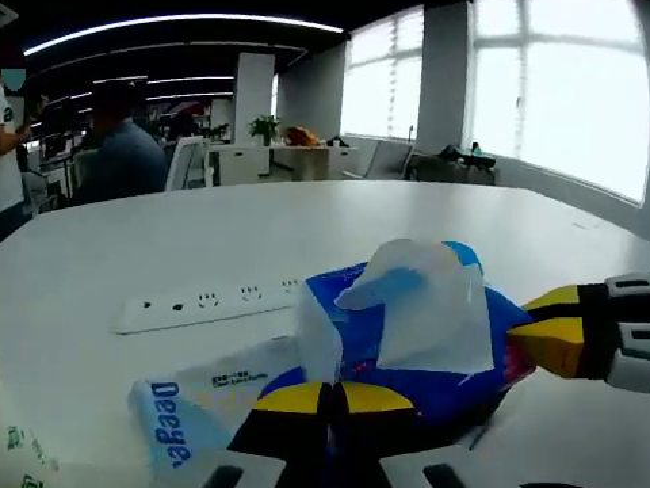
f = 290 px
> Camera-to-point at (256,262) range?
around 0.34 m
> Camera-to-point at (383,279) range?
around 0.12 m
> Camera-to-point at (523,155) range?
around 1.81 m
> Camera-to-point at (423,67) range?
around 2.57 m
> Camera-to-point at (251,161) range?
around 2.79 m
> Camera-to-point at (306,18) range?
around 3.19 m
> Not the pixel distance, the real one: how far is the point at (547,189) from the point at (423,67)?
around 1.89 m
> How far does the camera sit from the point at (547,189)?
around 1.61 m
